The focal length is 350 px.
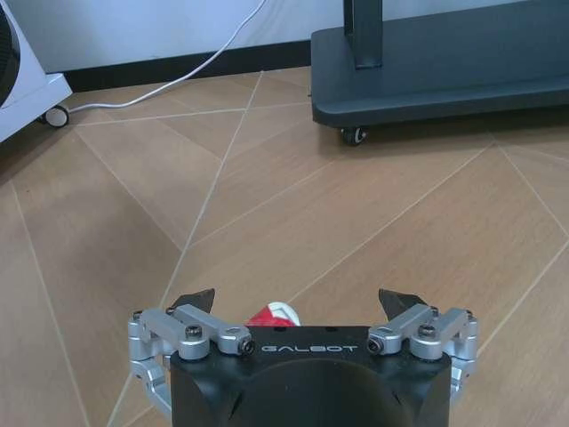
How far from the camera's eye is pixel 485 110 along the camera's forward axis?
1.424ft

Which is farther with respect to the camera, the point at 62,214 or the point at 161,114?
the point at 161,114

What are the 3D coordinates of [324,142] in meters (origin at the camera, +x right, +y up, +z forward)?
(0.070, 0.116, 0.551)

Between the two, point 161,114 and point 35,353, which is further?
point 161,114

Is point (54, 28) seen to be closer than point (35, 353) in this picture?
No

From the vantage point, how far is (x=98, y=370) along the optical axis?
30.1cm

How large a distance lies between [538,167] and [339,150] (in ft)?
0.829

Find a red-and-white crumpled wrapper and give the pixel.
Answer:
[271, 315]

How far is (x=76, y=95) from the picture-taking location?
0.950 metres

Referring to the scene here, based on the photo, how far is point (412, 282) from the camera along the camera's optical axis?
1.062 ft

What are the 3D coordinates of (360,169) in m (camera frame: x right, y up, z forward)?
(0.110, 0.064, 0.478)

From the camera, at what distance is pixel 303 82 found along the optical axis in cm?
78.4

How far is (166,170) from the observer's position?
556 millimetres

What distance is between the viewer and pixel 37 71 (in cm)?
67.9

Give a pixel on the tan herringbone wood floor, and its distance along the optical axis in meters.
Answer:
(266, 196), 0.461 meters

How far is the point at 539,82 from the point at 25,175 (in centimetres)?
79.9

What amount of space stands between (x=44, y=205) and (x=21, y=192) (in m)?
0.081

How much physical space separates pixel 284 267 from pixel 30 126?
30.81 inches

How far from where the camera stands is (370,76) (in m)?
0.511
